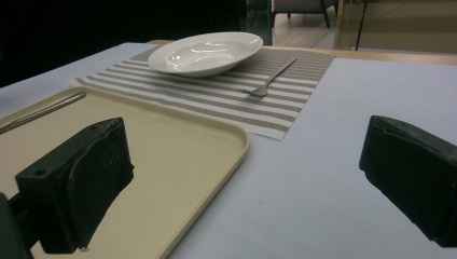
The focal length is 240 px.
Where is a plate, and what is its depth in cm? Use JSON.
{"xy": [201, 56], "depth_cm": 47.9}
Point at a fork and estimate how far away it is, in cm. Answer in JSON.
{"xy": [259, 92], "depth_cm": 34.2}
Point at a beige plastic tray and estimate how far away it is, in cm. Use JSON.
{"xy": [188, 148], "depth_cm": 25.5}
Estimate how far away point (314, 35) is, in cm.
276.2
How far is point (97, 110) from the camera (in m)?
0.358
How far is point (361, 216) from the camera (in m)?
0.170
